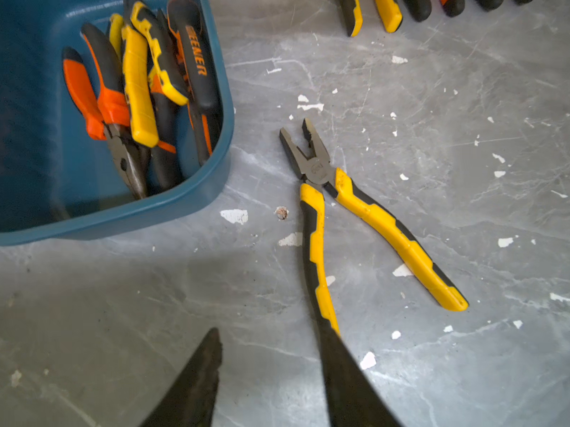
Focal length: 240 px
(1) Relative to my gripper, is the storage box at <79, 225> on the left or the right?
Solution: Hmm, left.
(2) How far is the storage box at <79, 225> from where the picture was taken?
Solution: The camera is 0.112 m from the storage box at <79, 225>.
(3) In the camera on the hand, the storage box at <79, 225> is how much up or down from the gripper center line?
Solution: Roughly 0.030 m up.
